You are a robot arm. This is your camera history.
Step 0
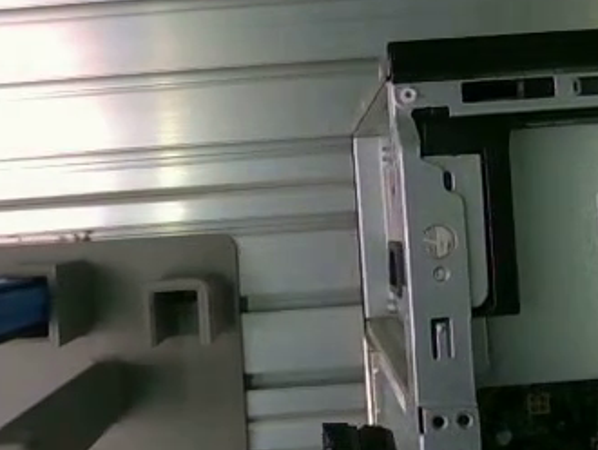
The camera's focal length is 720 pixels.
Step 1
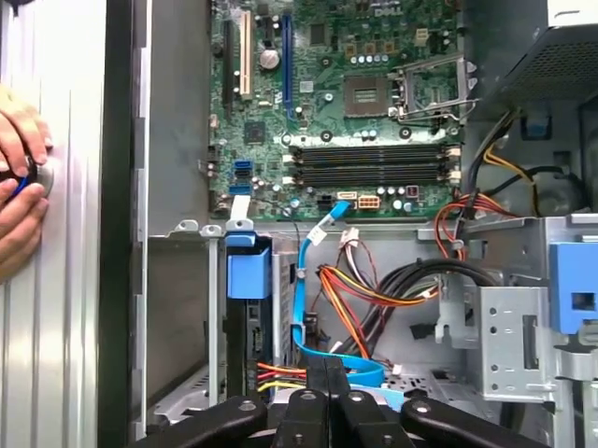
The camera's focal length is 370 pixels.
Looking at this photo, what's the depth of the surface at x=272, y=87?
0.373 m

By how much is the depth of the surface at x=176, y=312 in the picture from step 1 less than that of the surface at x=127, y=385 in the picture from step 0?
0.060 m

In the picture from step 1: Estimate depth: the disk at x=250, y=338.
0.226 m

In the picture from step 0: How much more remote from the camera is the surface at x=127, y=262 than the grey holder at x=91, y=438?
0.048 m

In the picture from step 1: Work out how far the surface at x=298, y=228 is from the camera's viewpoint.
0.370 m

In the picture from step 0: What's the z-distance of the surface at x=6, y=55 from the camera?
0.373 m

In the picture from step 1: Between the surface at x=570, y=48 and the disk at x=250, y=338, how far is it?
0.267 m

